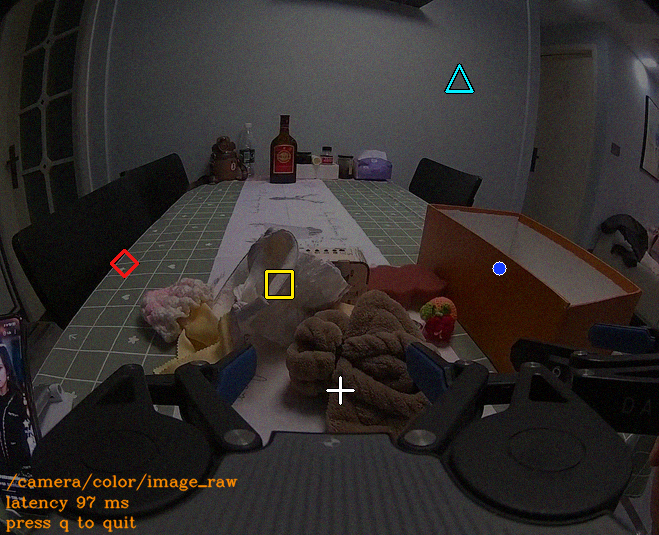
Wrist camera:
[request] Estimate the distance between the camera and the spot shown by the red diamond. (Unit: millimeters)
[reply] 463 millimeters
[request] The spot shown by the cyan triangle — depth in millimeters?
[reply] 1137 millimeters
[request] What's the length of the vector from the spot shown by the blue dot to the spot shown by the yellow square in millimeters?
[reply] 231 millimeters
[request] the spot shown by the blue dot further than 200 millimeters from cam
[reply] yep
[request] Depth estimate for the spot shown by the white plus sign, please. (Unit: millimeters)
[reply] 233 millimeters
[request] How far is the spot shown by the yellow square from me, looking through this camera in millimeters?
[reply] 264 millimeters
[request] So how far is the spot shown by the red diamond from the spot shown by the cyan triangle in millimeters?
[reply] 1491 millimeters
